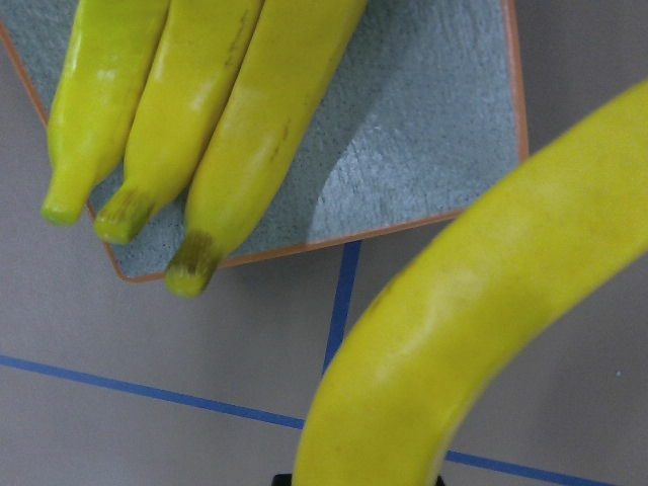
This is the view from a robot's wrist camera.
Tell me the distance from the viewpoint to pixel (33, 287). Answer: 34.5 cm.
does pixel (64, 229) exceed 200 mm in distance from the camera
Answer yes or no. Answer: Yes.
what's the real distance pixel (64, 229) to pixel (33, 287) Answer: 6.0 cm.
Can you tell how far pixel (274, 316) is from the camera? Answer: 32.5 cm.
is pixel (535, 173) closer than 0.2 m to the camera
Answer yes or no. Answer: Yes.
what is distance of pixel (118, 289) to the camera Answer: 33.4 cm.
